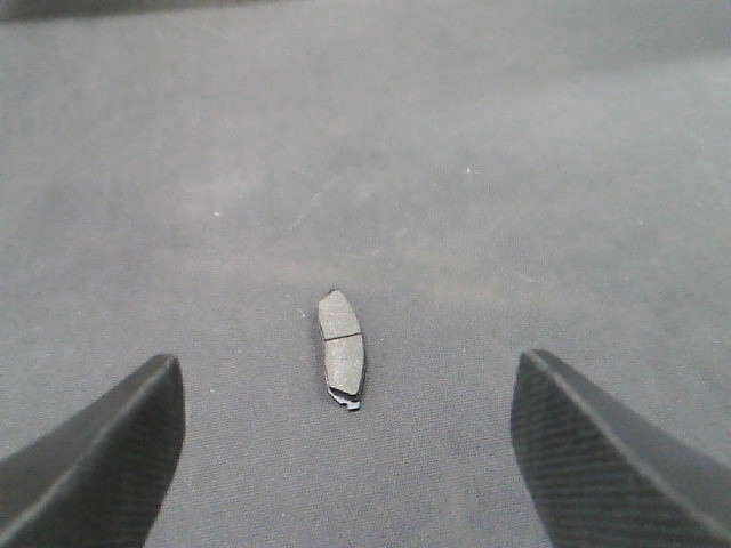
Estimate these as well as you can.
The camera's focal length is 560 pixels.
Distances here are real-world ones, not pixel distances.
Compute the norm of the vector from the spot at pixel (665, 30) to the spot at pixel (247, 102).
Approximately 0.585 meters
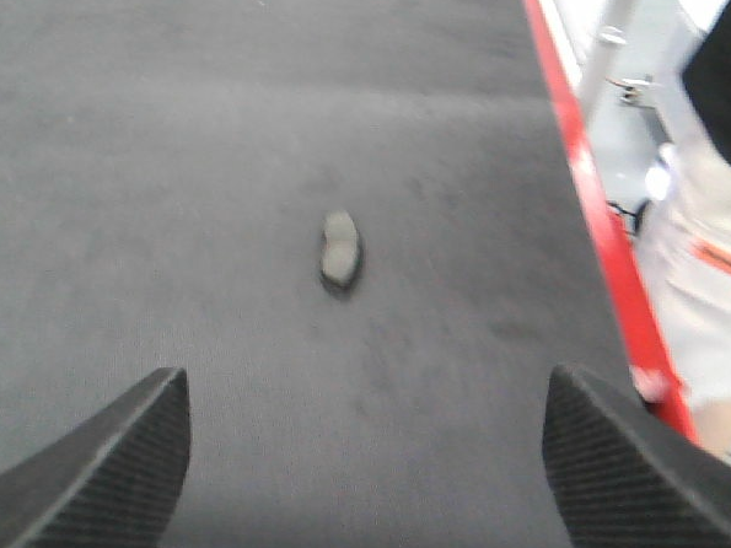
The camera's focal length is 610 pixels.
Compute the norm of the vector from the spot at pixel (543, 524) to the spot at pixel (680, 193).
Approximately 0.427 meters
